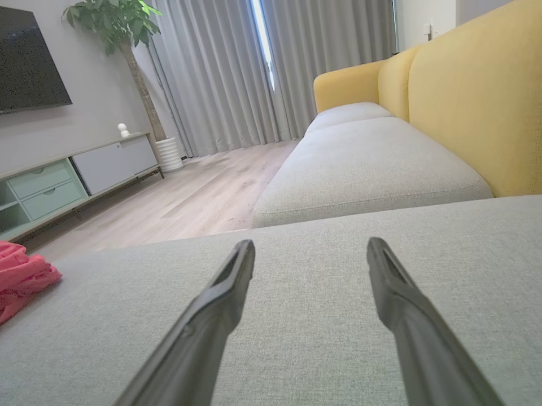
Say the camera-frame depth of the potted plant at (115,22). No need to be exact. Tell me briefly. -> Estimated at 2.9 m.
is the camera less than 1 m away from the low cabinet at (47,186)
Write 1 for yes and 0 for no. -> 0
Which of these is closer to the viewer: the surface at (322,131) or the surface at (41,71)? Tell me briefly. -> It looks like the surface at (322,131) is nearer.
